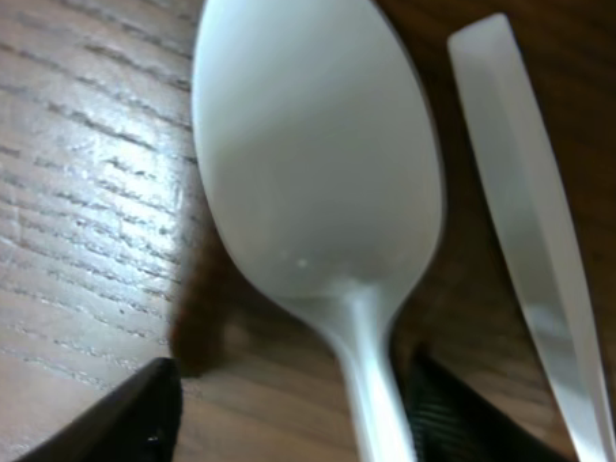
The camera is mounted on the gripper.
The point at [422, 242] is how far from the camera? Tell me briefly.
7.4 centimetres or so.

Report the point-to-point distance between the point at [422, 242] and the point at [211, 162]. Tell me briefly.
About 3.7 centimetres apart.

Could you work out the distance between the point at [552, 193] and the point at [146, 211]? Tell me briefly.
Around 7.0 centimetres, point to point.

